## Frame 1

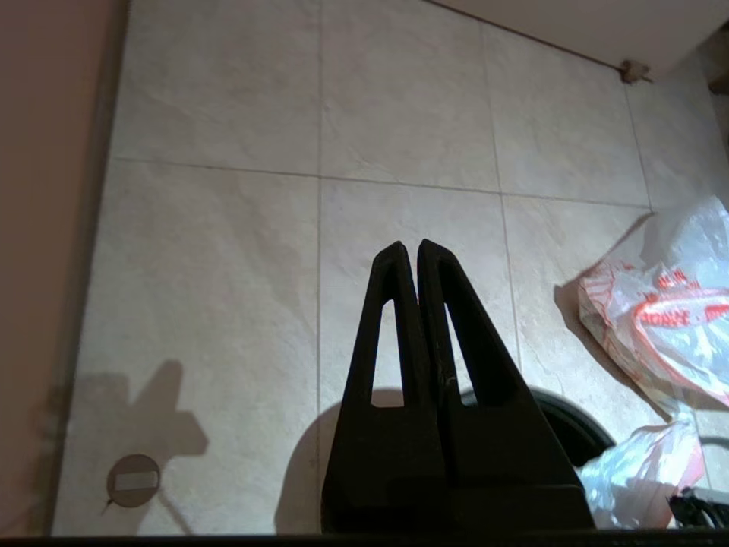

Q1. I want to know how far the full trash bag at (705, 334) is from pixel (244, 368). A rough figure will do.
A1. around 63 cm

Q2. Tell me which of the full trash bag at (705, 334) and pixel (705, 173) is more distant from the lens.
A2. pixel (705, 173)

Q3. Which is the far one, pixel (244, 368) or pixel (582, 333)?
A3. pixel (582, 333)

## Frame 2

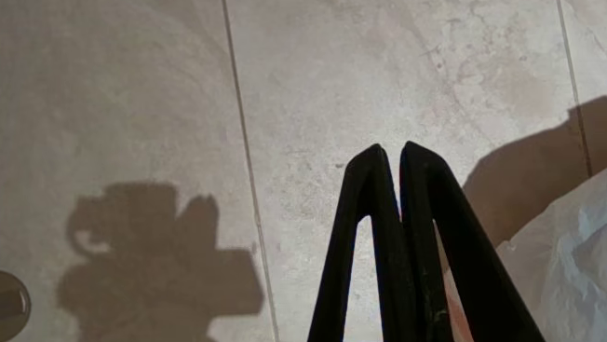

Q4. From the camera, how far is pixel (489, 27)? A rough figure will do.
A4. around 55 cm

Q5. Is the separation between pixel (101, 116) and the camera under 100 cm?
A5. yes

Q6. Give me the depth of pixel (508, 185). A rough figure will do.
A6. around 53 cm

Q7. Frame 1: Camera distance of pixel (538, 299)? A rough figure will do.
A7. around 79 cm

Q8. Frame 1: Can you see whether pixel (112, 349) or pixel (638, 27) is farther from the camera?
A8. pixel (638, 27)

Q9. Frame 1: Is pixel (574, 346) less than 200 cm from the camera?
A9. yes

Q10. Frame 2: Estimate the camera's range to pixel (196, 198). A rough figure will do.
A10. around 53 cm

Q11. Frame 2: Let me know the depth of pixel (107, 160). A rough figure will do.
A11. around 53 cm

